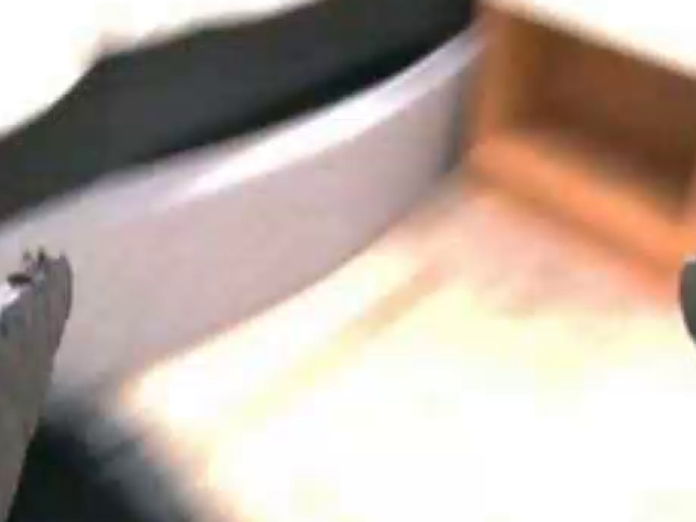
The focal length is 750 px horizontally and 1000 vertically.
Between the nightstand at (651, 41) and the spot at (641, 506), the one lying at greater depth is the nightstand at (651, 41).
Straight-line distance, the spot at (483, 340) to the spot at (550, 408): 12.9 centimeters.
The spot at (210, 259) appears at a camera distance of 93.9 centimeters.
